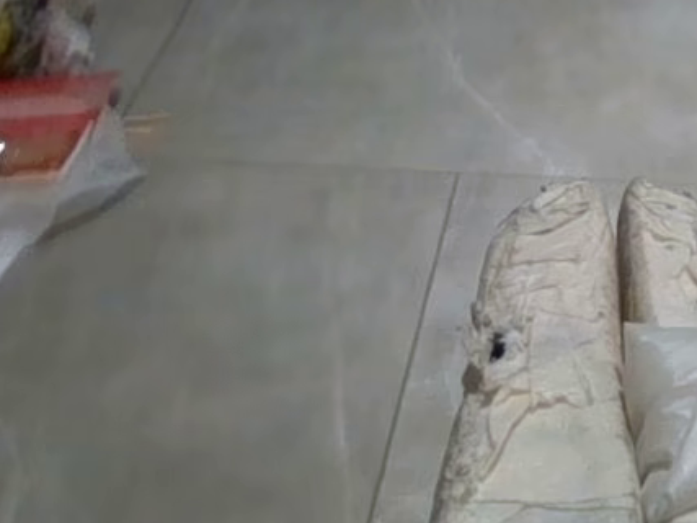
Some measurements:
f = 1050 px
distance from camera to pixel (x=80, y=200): 114.4 cm
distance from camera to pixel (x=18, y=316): 108.1 cm
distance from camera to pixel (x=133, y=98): 129.0 cm
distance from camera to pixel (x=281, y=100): 124.2 cm
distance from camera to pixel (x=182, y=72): 131.0 cm
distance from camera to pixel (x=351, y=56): 127.5 cm
